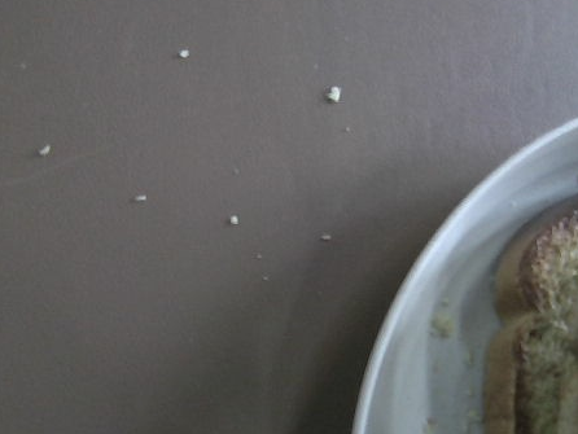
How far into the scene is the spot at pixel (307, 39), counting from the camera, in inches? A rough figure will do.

7 inches

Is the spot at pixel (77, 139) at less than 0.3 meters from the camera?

Yes

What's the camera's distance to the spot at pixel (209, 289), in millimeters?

157 millimeters

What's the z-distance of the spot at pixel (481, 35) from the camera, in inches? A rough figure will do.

7 inches

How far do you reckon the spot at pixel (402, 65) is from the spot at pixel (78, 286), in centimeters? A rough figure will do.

11 centimeters

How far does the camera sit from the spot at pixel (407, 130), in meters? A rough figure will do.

0.17 meters

